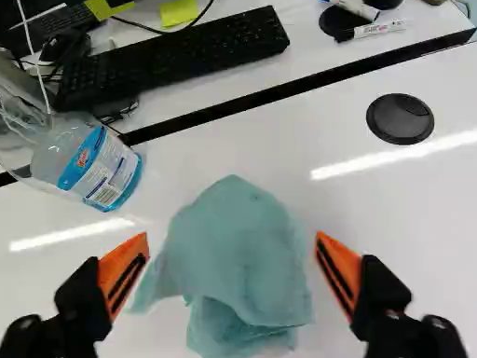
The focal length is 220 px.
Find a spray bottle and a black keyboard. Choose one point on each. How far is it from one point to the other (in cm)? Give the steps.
Spray bottle: pixel (65, 154), depth ~ 25.3 cm
Black keyboard: pixel (250, 36), depth ~ 39.8 cm
Gap across the image ~ 32.4 cm
Depth gap = 39.8 - 25.3 = 14.5 cm
Distance = sqrt(gap across the image**2 + depth gap**2) = sqrt(32.4**2 + 14.5**2) = 35.5 cm
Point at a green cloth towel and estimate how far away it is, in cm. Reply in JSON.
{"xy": [233, 254], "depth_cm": 25.2}
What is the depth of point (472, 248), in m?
0.261
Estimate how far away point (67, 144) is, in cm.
25.2
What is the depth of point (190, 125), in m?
0.404
